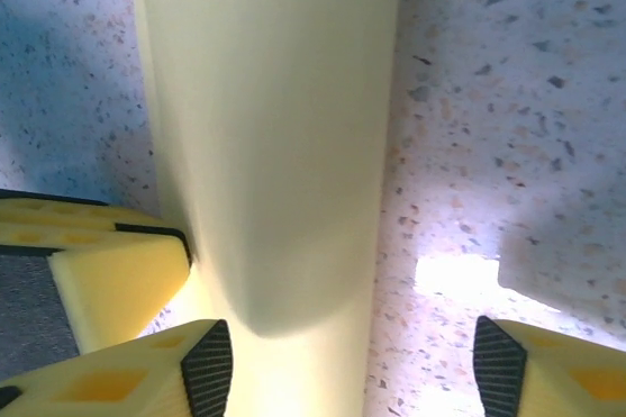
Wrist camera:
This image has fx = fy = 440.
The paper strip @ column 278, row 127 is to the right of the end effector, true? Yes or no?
No

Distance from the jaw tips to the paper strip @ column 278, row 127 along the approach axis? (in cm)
About 1.6 centimetres

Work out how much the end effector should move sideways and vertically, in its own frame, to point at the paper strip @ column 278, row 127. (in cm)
Left 1.5 centimetres, then up 4.2 centimetres

